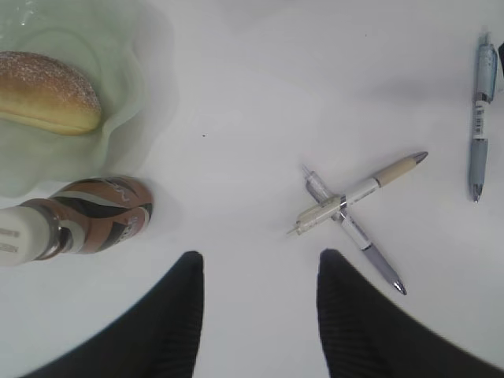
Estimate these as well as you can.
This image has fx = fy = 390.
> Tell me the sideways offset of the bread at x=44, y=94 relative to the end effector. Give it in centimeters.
17.0 to the left
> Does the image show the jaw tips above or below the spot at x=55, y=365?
above
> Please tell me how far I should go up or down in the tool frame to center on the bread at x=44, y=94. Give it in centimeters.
2.1 up
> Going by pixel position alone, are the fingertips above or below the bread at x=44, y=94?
below
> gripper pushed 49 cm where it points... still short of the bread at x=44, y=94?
no
